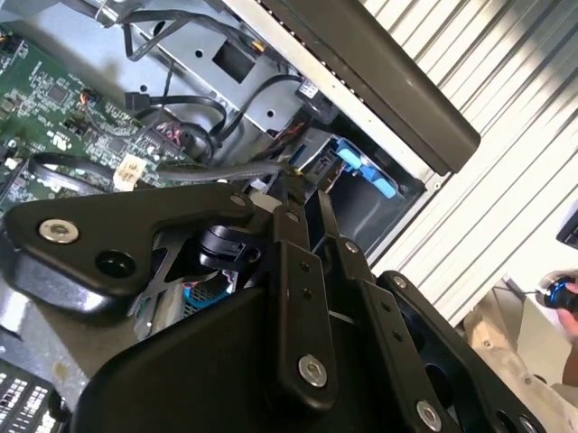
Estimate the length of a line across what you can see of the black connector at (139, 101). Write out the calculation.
Actual size ≈ 1.9 cm
Edge pixels: (125, 101), (151, 101)
Size in the image = 151 − 125 = 26 px
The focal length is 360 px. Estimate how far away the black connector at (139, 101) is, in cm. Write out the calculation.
Distance from the camera = focal length × actual size ÷ size in the image = 360 × 1.9 ÷ 26 = 26.3 cm
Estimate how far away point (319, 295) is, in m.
0.085
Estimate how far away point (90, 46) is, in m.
0.296
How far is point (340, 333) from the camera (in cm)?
8.6
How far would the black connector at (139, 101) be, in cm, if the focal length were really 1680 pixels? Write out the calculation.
Distance from the camera = focal length × actual size ÷ size in the image = 1680 × 1.9 ÷ 26 = 122.8 cm
